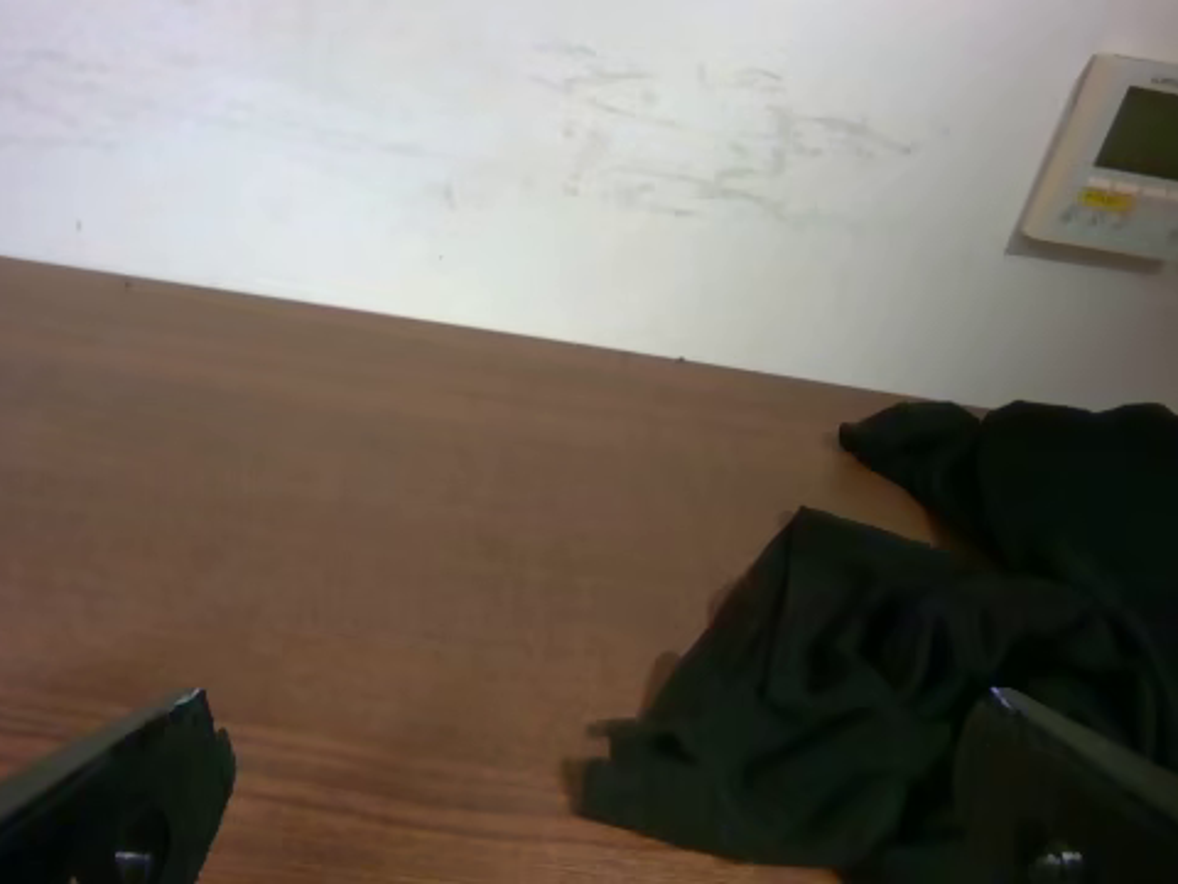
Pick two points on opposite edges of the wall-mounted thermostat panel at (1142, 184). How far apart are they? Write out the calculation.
Real size ≈ 12.9 cm
Endpoints: (1129, 254), (1167, 62)
Size in pixels = sqrt((1167 - 1129)^2 + (254 - 62)^2) = 196 px
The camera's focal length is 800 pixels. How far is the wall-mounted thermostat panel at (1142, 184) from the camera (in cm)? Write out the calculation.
Depth = focal length * real size / size in pixels = 800 * 12.9 / 196 = 52.7 cm
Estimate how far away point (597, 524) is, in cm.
42.3
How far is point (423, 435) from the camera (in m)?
0.47
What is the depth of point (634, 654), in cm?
34.4
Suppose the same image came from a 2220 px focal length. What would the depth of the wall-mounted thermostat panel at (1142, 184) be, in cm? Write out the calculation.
Depth = focal length * real size / size in pixels = 2220 * 12.9 / 196 = 146.1 cm
